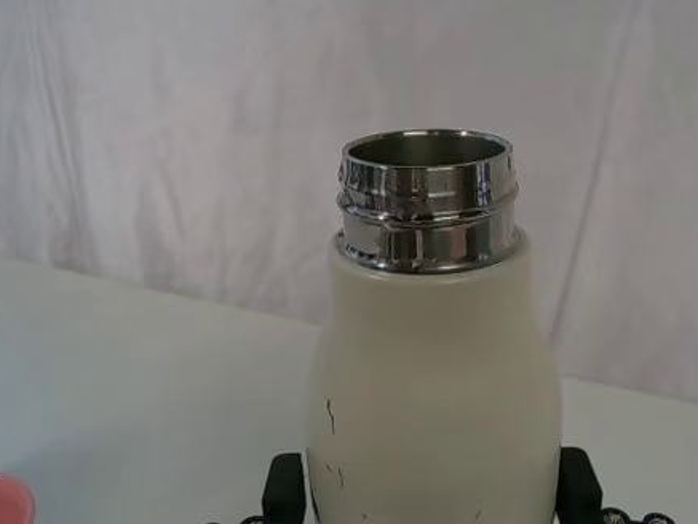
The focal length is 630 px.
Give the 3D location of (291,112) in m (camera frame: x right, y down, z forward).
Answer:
(-0.049, -0.130, 0.552)

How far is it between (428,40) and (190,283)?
36.3cm

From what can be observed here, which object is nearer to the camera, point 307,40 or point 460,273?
point 460,273

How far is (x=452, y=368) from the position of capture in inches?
5.30

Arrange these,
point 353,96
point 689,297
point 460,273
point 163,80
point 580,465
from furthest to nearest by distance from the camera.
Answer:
point 163,80, point 353,96, point 689,297, point 580,465, point 460,273

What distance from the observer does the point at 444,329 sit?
13.2 cm

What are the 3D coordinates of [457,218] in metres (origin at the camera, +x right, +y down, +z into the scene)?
(0.022, -0.009, 0.127)

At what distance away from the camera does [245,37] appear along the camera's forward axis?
0.547 metres

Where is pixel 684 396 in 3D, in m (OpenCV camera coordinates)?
(0.267, 0.108, 0.480)

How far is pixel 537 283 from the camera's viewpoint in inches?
19.76

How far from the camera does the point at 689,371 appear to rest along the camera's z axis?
1.547 ft

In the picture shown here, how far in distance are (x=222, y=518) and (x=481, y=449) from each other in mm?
248

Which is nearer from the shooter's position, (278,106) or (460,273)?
(460,273)

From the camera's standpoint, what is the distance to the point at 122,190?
679 millimetres

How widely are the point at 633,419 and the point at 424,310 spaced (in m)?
0.332

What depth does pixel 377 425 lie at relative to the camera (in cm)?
14.0

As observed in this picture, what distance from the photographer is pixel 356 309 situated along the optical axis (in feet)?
0.450

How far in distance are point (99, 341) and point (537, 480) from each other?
1.465 feet

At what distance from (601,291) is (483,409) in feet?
1.253

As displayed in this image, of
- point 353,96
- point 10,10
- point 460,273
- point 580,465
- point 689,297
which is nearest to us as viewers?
point 460,273

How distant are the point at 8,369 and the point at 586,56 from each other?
480mm

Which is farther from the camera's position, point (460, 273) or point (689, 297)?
point (689, 297)

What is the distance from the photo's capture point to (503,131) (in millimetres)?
470
